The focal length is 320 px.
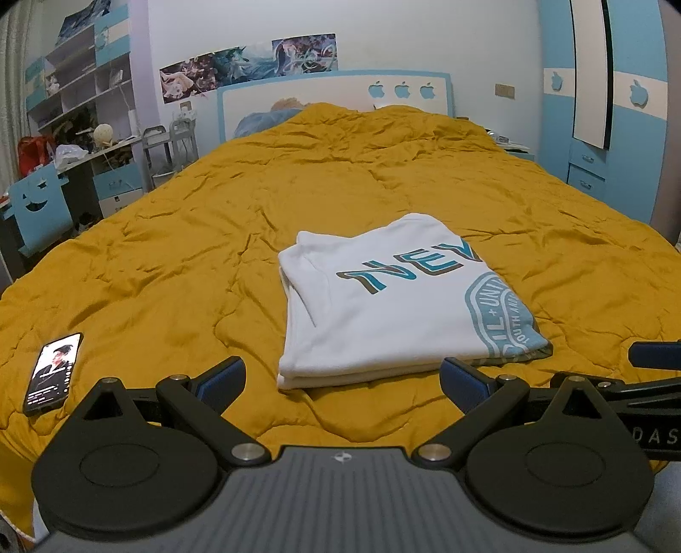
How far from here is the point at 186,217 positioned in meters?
0.667

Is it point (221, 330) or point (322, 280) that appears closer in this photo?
point (221, 330)

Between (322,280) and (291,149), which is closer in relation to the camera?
(322,280)

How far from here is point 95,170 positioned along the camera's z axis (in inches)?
64.46

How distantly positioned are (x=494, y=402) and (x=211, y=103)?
242.5 centimetres

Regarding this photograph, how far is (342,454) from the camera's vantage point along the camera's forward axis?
61mm

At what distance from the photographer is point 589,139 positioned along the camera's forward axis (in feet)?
4.598

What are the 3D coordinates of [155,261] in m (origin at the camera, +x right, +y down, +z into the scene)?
(-0.337, -0.040, 0.502)

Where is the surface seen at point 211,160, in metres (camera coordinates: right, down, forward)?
(-0.522, -0.495, 1.122)

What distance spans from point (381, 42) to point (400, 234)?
6.403 feet

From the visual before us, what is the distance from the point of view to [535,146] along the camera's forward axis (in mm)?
2007

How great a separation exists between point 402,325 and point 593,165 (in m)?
2.078

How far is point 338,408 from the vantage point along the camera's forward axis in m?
0.222

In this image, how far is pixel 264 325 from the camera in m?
0.316

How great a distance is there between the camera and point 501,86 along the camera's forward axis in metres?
1.780

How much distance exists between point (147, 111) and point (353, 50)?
1.511 metres

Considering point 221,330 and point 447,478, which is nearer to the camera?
point 447,478
